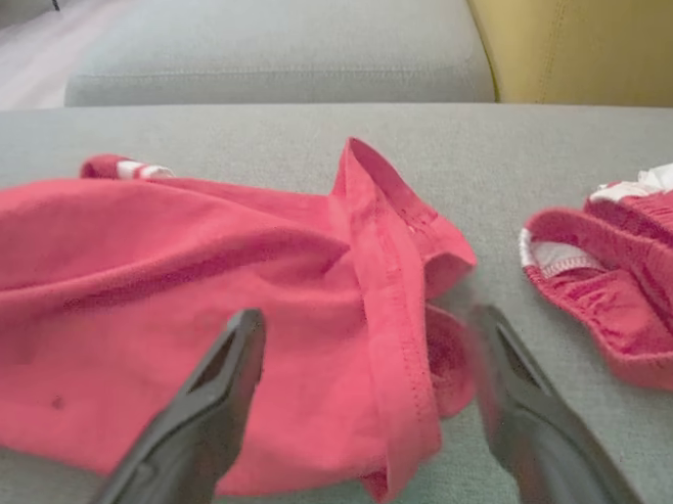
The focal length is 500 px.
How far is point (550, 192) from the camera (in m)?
0.314
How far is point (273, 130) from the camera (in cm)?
39.3
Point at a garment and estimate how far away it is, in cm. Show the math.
Position in the image: (24, 321)
Edge pixels: (81, 466), (98, 158)
Apparent span = √((98 − 81)² + (466 − 158)²) = 308 px
Physical span ≈ 12.7 cm
Depth = focal length × physical span / apparent span = 500 × 12.7 / 308 = 20.6 cm
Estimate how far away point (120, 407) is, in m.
0.185
